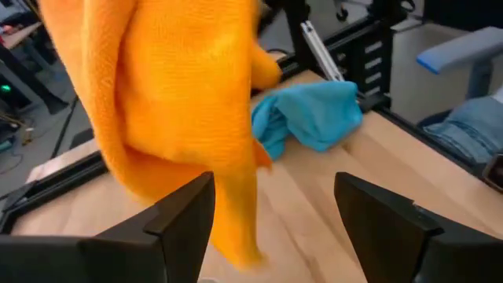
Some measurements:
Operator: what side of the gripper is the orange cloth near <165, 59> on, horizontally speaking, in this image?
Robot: left
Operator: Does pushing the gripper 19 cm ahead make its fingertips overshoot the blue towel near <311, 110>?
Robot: nope
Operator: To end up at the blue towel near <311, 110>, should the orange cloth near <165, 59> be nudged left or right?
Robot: right
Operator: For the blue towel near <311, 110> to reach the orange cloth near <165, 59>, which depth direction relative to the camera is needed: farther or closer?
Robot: closer
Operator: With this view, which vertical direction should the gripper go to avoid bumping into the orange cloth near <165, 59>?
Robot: down
